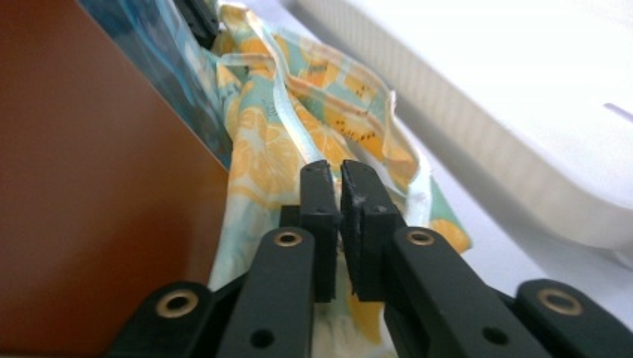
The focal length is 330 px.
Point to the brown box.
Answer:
[88,185]

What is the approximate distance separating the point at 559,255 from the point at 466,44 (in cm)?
13.7

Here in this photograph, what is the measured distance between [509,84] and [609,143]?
54 millimetres

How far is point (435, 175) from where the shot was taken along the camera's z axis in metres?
0.157

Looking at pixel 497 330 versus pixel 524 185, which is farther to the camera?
pixel 524 185

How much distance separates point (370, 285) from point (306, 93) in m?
0.115

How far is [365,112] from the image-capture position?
5.82 inches

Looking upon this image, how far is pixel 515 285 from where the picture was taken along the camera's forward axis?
12.2cm

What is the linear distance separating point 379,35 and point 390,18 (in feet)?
0.228

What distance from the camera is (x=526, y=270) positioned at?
0.124 metres

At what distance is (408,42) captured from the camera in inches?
6.28

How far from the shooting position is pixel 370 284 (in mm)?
78

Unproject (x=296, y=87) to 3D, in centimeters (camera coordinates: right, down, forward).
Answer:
(-1.0, -4.8, 17.0)

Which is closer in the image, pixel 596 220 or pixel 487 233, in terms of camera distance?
pixel 596 220

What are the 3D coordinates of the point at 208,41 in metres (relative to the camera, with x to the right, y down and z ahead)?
(-0.068, -0.087, 0.204)

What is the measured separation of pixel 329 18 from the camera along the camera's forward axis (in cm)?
23.6

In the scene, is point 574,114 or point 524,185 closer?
point 524,185

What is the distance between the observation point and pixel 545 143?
149mm
